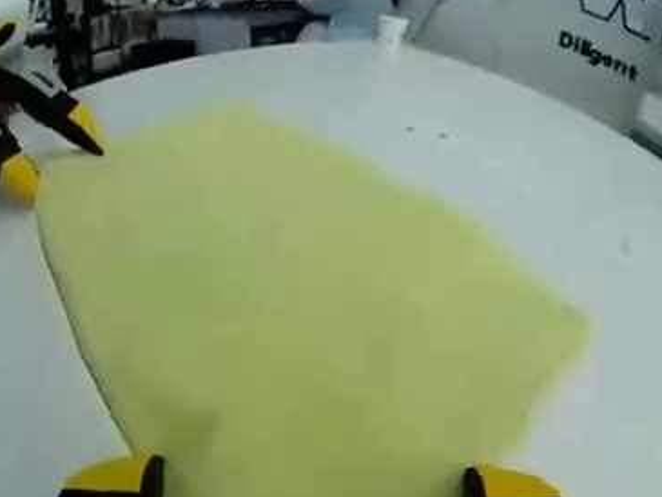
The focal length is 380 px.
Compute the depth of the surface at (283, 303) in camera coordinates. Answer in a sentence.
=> That's 16.5 cm.
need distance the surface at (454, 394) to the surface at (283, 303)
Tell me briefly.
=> Approximately 8.1 cm.
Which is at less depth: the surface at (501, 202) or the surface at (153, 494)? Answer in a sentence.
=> The surface at (153, 494) is closest.
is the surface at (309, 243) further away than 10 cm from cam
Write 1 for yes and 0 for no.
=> 1
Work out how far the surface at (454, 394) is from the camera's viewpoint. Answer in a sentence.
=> Its depth is about 13.5 cm.
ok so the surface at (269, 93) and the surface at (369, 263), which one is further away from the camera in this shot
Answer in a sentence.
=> The surface at (269, 93) is more distant.
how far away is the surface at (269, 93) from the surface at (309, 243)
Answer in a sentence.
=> My estimate is 29.5 cm.
